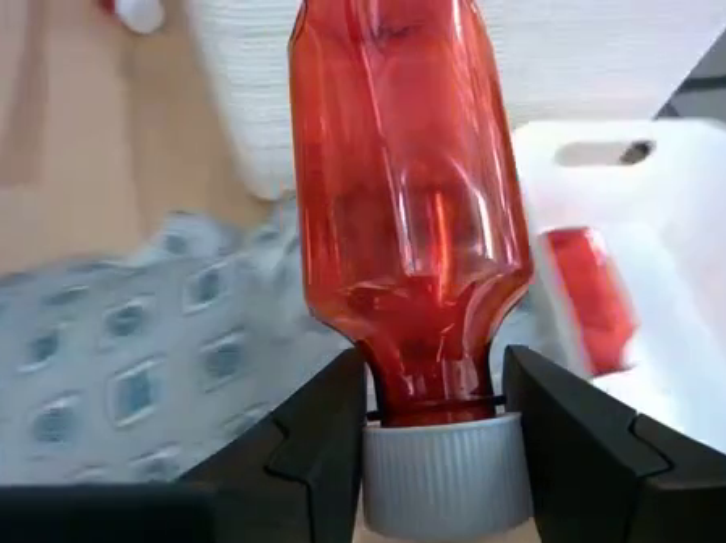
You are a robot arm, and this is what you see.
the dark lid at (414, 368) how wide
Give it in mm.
not in this picture

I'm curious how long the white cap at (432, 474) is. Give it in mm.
27 mm

